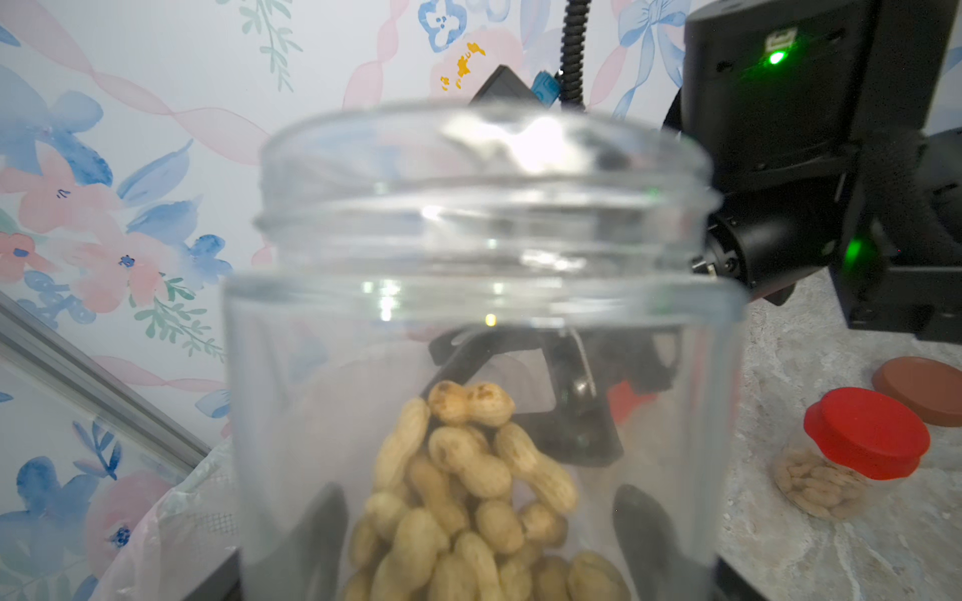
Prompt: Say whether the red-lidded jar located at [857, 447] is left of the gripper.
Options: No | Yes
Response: No

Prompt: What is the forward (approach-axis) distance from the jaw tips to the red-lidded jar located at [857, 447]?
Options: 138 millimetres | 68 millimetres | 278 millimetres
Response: 138 millimetres

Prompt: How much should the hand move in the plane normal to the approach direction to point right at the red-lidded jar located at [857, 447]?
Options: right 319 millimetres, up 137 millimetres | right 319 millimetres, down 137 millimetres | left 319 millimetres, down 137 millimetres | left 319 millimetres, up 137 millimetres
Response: right 319 millimetres, down 137 millimetres

